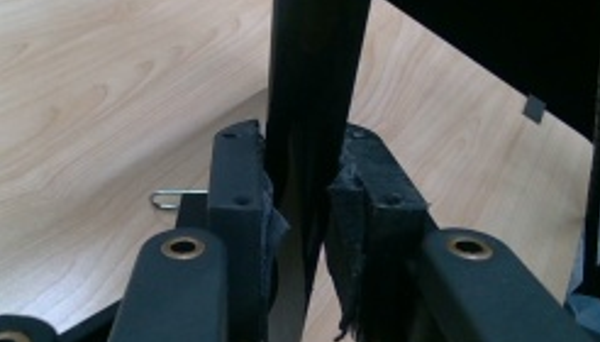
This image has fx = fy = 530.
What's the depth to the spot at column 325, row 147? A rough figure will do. ~9 centimeters
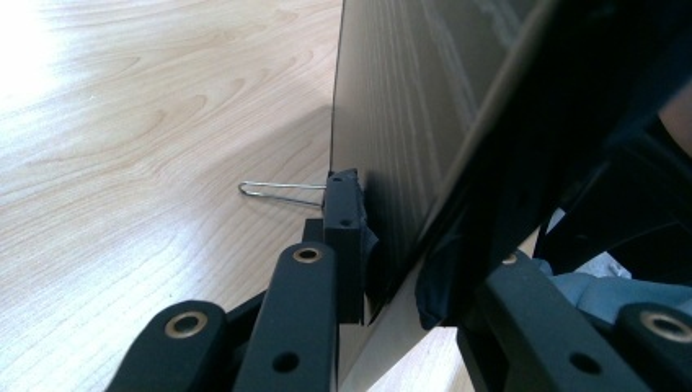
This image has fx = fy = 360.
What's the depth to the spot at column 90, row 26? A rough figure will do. ~31 centimeters
